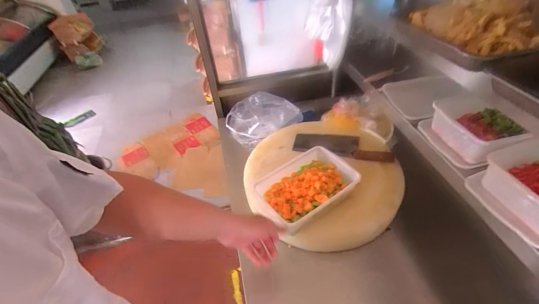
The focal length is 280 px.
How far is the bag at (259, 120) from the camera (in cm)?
109.6
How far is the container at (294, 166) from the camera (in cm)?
75.2
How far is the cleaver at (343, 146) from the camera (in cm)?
90.1
